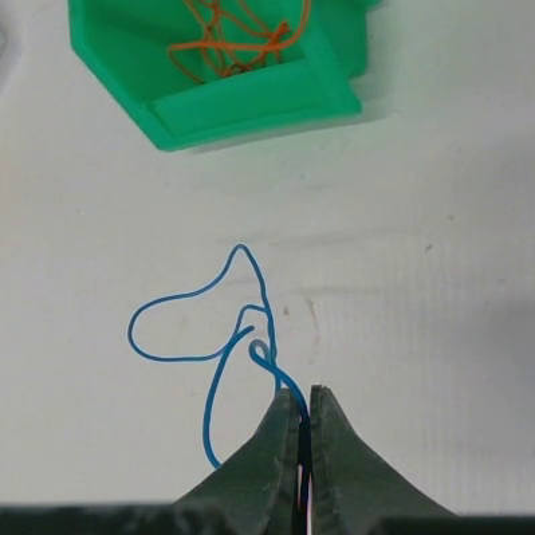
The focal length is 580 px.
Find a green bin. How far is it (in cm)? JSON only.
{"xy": [254, 113], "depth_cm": 26.4}
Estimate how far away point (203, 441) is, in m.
0.357
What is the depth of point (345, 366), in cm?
29.5
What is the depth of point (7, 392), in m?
0.476
